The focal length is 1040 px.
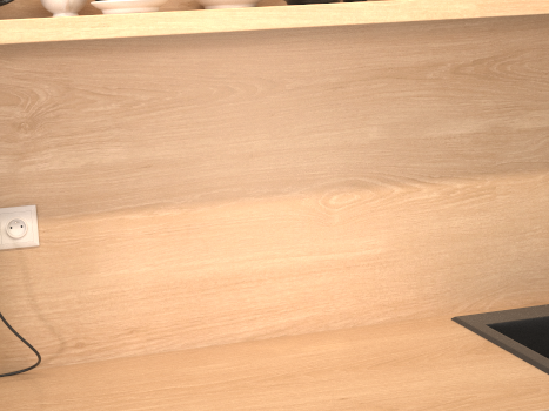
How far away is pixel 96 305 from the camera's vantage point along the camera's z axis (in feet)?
7.04

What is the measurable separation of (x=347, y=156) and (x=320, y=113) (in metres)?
0.11

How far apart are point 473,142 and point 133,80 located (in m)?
0.78

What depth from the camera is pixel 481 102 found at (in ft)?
7.65

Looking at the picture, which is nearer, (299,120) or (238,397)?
(238,397)

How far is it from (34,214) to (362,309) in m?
0.75

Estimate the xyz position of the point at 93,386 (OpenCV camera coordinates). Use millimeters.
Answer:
(-350, 351, 2008)

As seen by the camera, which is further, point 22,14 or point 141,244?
point 141,244

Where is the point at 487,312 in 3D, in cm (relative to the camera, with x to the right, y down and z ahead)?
(48, 24, 236)

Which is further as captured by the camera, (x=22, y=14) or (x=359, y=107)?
(x=359, y=107)

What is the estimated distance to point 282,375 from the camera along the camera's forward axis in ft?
6.65

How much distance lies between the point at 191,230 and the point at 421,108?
0.57m

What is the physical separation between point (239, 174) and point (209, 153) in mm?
79

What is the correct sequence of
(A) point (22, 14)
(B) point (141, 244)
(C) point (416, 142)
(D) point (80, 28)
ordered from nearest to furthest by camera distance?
1. (D) point (80, 28)
2. (A) point (22, 14)
3. (B) point (141, 244)
4. (C) point (416, 142)

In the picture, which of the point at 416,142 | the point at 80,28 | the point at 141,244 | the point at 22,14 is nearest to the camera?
the point at 80,28

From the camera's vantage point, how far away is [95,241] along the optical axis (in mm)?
2125

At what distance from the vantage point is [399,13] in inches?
77.6

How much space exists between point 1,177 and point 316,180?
661mm

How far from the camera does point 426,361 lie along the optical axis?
207 centimetres

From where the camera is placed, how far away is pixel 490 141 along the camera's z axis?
2352mm

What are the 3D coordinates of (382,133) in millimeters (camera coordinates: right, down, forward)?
(235, -157, 2274)

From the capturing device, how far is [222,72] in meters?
2.15

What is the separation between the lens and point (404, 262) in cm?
234
